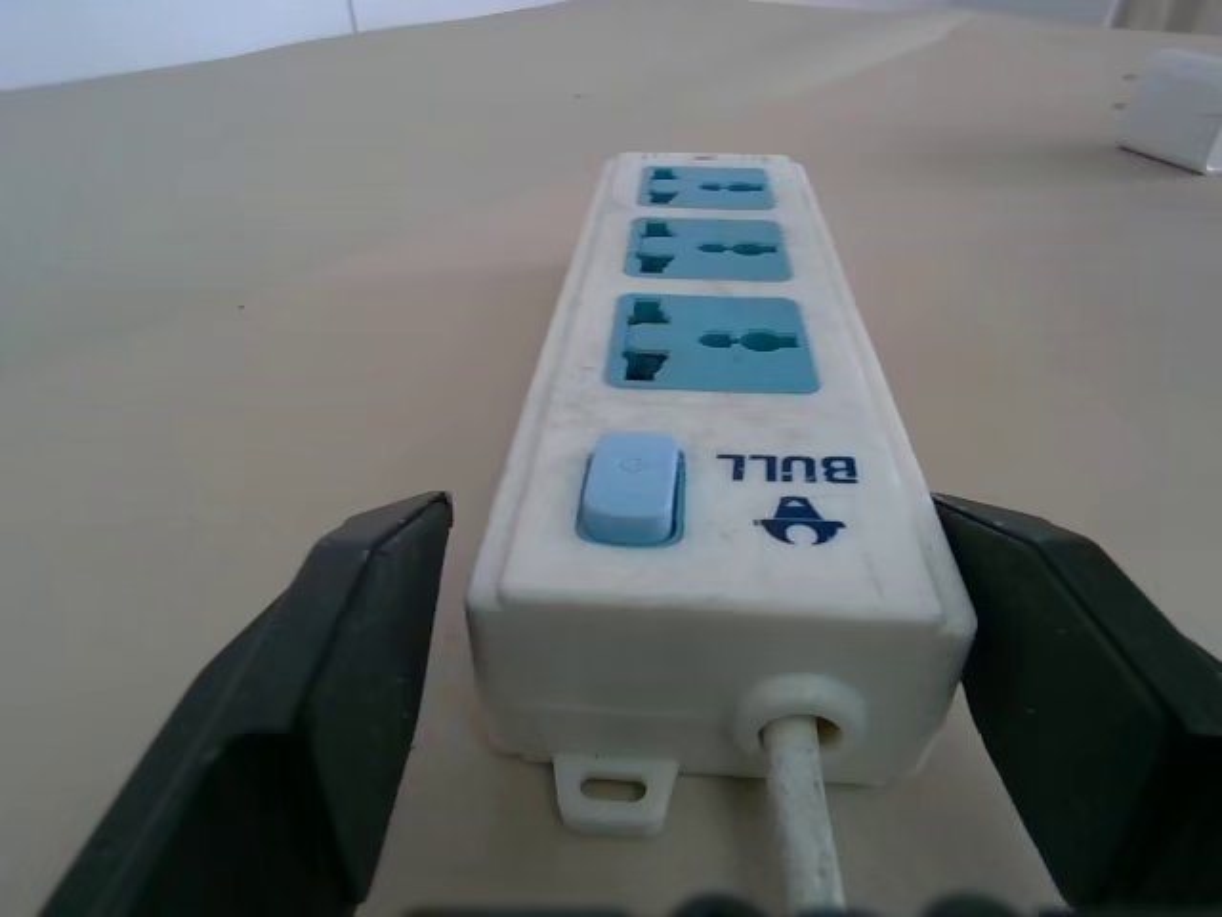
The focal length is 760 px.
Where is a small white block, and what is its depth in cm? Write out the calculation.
Location: (1175, 106)
Endpoints: (1169, 50), (1169, 163)
Size in pixels = 163 - 50 = 113 px
Actual size: about 4.3 cm
Distance from the camera = focal length * actual size / size in pixels = 760 * 4.3 / 113 = 28.9 cm
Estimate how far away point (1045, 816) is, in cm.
7.3
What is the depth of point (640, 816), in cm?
9.5
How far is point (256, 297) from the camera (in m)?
0.22
